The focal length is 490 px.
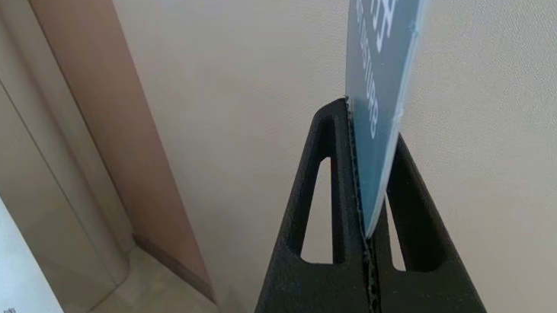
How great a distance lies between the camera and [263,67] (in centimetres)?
44.7

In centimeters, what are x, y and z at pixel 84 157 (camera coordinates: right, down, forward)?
(-38.0, 0.1, 98.5)

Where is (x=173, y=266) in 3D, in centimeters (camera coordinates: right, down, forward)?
(-23.1, 24.4, 110.3)

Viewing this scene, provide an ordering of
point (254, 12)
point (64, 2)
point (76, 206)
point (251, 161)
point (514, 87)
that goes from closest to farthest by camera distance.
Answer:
point (514, 87) < point (254, 12) < point (251, 161) < point (64, 2) < point (76, 206)

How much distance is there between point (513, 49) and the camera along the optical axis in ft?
0.933

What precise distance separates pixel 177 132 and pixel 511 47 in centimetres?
44.8

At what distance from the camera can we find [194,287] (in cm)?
106.3

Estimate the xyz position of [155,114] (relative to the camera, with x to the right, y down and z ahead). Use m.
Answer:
(-0.161, -0.055, 0.656)

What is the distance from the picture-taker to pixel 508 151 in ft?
1.088

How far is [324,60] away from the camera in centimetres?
39.1

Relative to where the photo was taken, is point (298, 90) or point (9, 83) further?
point (9, 83)

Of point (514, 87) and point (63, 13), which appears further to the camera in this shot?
point (63, 13)

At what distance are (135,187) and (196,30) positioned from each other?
1.949ft

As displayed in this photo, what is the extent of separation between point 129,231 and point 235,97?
30.08 inches

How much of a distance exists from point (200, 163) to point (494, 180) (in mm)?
397

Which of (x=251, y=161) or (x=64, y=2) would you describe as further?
(x=64, y=2)

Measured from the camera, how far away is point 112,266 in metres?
1.077

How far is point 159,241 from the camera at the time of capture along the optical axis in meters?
1.103

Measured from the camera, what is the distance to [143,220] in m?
1.086

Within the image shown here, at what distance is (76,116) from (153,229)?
0.295 m

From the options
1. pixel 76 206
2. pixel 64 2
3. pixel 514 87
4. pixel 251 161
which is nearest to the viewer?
pixel 514 87

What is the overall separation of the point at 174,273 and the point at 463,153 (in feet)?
2.823

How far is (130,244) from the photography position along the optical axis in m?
1.165
